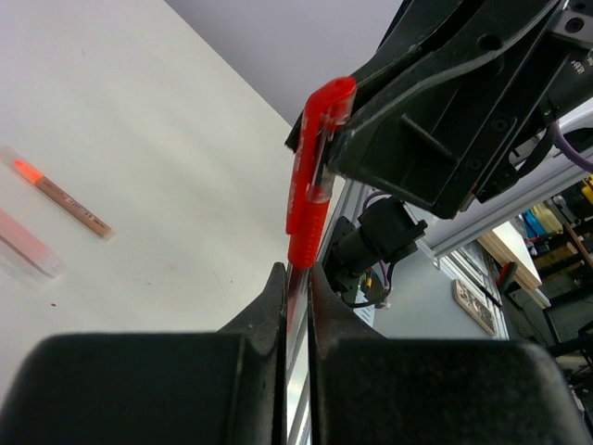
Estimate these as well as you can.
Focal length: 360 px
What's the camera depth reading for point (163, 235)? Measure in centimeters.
about 39.8 cm
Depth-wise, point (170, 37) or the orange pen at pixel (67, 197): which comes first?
the orange pen at pixel (67, 197)
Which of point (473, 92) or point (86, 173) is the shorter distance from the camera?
point (473, 92)
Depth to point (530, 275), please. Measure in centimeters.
about 111.1 cm
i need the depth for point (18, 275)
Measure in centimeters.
about 28.4 cm
